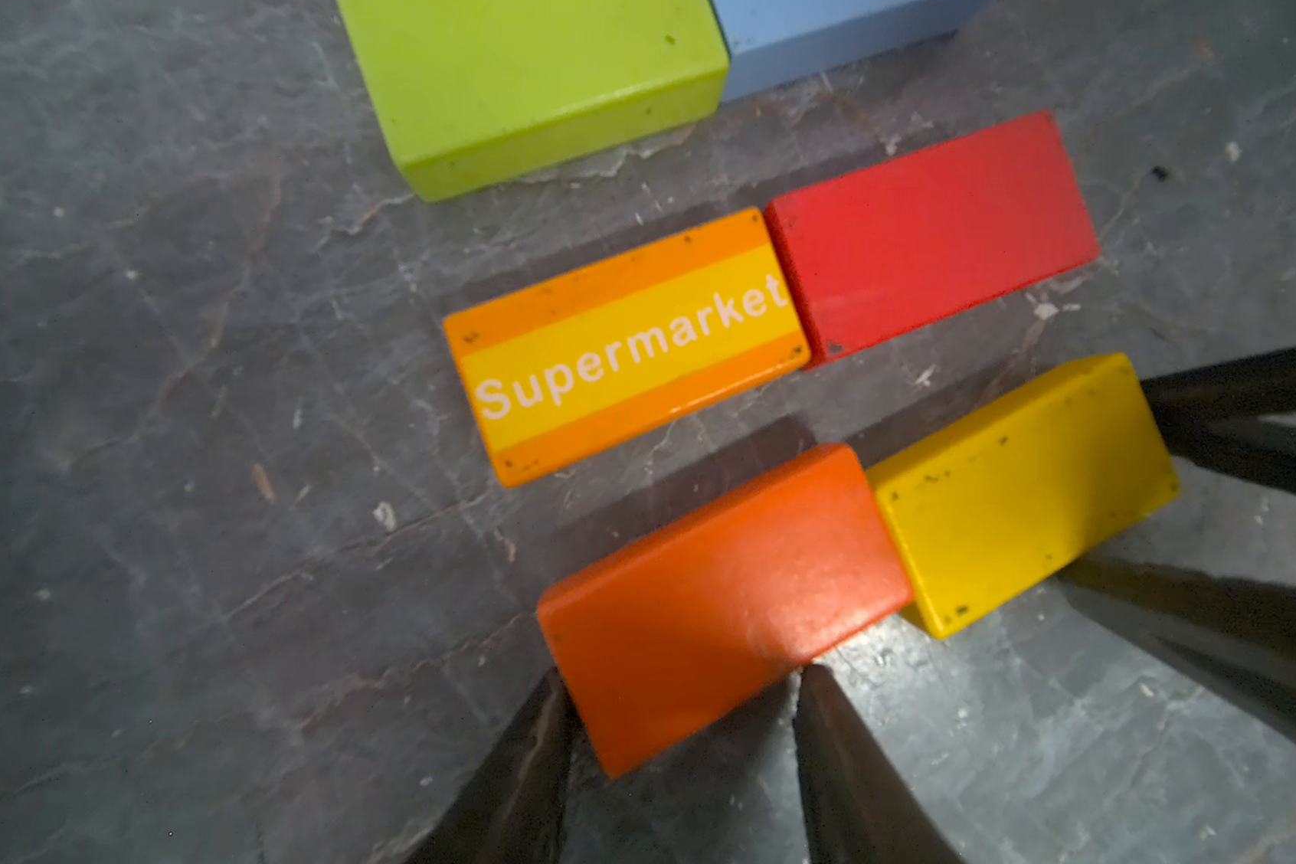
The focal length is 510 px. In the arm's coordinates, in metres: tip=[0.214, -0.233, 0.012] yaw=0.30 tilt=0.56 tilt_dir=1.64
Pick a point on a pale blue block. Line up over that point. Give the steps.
Pale blue block: at (836, 18)
Spot straight below the gripper: (680, 704)
Error right in the image ~ 0.028 m
Error up in the image ~ 0.119 m
Image right, in the arm's axes = (cos(yaw), sin(yaw)) = (cos(0.30), sin(0.30)) = (0.955, 0.296)
Image up, in the arm's axes = (-sin(yaw), cos(yaw)) = (-0.296, 0.955)
Move = error right * image right + error up * image up = 0.028 * (0.955, 0.296) + 0.119 * (-0.296, 0.955) = (-0.008, 0.122) m
New position = tip + move = (0.214, -0.233) + (-0.008, 0.122) = (0.206, -0.111) m
Distance to move = sqrt((-0.008)**2 + 0.122**2) = 0.122 m
Lined up before the move (within 0.02 m)? 0.122 >= 0.02, so no
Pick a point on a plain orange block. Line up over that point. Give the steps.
Plain orange block: at (724, 606)
Spot straight below the gripper: (680, 704)
Error right in the image ~ 0.006 m
Error up in the image ~ 0.019 m
Image right, in the arm's axes = (cos(yaw), sin(yaw)) = (cos(0.30), sin(0.30)) = (0.955, 0.296)
Image up, in the arm's axes = (-sin(yaw), cos(yaw)) = (-0.296, 0.955)
Move = error right * image right + error up * image up = 0.006 * (0.955, 0.296) + 0.019 * (-0.296, 0.955) = (0.000, 0.020) m
New position = tip + move = (0.214, -0.233) + (0.000, 0.020) = (0.214, -0.213) m
Distance to move = sqrt(0.000**2 + 0.020**2) = 0.02000 m
Lined up before the move (within 0.02 m)? 0.02000 >= 0.02, so no
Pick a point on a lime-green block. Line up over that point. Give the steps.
Lime-green block: at (535, 73)
Spot straight below the gripper: (680, 704)
Error right in the image ~ -0.025 m
Error up in the image ~ 0.104 m
Image right, in the arm's axes = (cos(yaw), sin(yaw)) = (cos(0.30), sin(0.30)) = (0.955, 0.296)
Image up, in the arm's axes = (-sin(yaw), cos(yaw)) = (-0.296, 0.955)
Move = error right * image right + error up * image up = -0.025 * (0.955, 0.296) + 0.104 * (-0.296, 0.955) = (-0.055, 0.092) m
New position = tip + move = (0.214, -0.233) + (-0.055, 0.092) = (0.159, -0.141) m
Distance to move = sqrt((-0.055)**2 + 0.092**2) = 0.107 m
Lined up before the move (within 0.02 m)? 0.107 >= 0.02, so no
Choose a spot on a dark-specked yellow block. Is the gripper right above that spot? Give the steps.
Dark-specked yellow block: at (1029, 488)
Spot straight below the gripper: (680, 704)
Error right in the image ~ 0.066 m
Error up in the image ~ 0.036 m
Image right, in the arm's axes = (cos(yaw), sin(yaw)) = (cos(0.30), sin(0.30)) = (0.955, 0.296)
Image up, in the arm's axes = (-sin(yaw), cos(yaw)) = (-0.296, 0.955)
Move = error right * image right + error up * image up = 0.066 * (0.955, 0.296) + 0.036 * (-0.296, 0.955) = (0.052, 0.054) m
New position = tip + move = (0.214, -0.233) + (0.052, 0.054) = (0.266, -0.179) m
Distance to move = sqrt(0.052**2 + 0.054**2) = 0.075 m
Lined up (within 0.02 m)? 0.075 >= 0.02, so no
